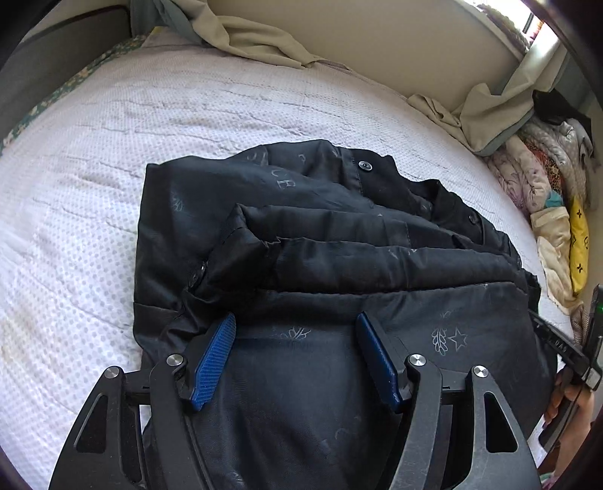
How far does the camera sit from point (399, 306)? Looks like 0.114m.
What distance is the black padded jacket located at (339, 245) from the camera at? The depth is 0.117m.
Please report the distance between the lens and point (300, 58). I'd estimate 0.452m.
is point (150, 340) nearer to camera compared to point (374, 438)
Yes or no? No
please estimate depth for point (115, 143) Point (115, 143) sits about 0.193m away.
